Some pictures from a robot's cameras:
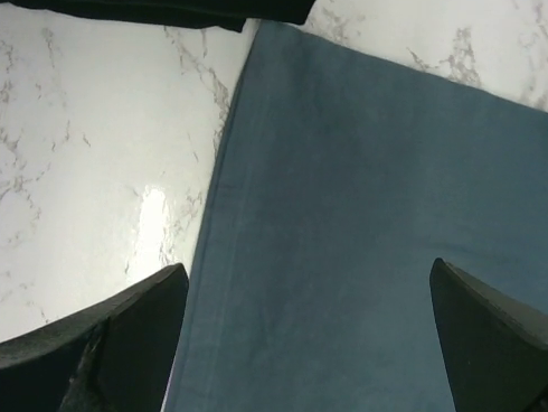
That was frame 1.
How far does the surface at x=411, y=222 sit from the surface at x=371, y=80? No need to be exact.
115 mm.
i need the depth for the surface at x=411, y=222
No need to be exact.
344 mm.
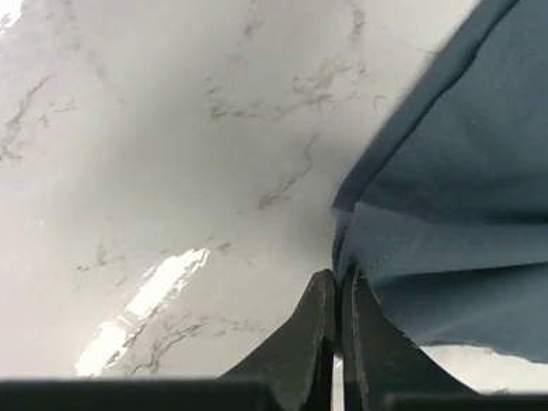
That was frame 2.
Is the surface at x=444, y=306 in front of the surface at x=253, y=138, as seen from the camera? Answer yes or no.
No.
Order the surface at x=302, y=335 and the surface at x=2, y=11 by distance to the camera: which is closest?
The surface at x=302, y=335.
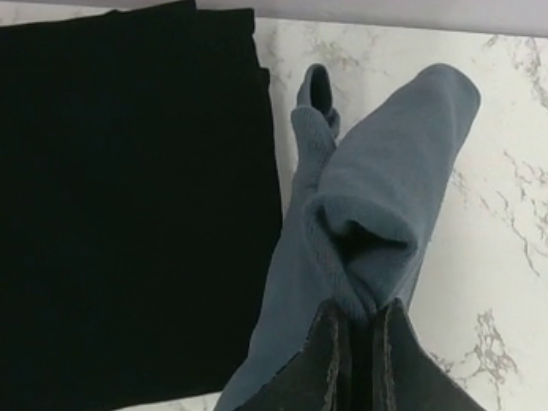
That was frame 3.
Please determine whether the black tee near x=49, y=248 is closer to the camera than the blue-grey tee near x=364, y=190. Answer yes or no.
No.
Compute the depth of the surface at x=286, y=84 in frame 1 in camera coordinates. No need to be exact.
325 mm.
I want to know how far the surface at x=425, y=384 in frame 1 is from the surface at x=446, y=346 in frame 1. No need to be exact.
267 mm.
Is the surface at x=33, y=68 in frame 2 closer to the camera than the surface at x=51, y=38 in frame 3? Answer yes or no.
Yes.
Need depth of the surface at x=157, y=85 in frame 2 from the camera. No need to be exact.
153 mm.
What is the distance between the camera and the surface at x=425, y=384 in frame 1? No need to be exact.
356 mm.
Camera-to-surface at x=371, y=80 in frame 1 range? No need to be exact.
333 mm.
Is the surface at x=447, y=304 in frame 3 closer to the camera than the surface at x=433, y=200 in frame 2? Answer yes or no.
No.
